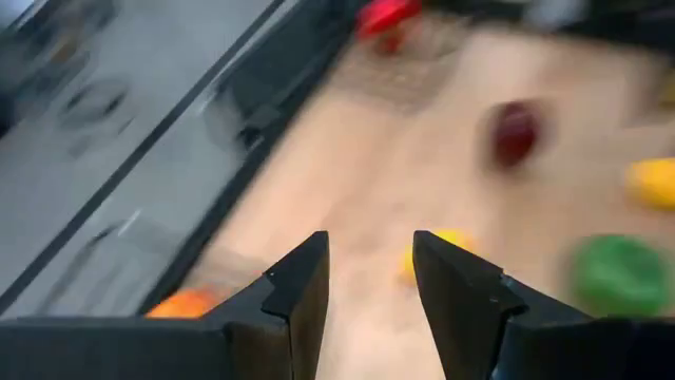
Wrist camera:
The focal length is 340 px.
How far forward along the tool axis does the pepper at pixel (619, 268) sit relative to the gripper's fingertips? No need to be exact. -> 16 cm
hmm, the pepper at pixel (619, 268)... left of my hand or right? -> Right
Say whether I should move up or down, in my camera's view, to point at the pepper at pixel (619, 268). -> Down
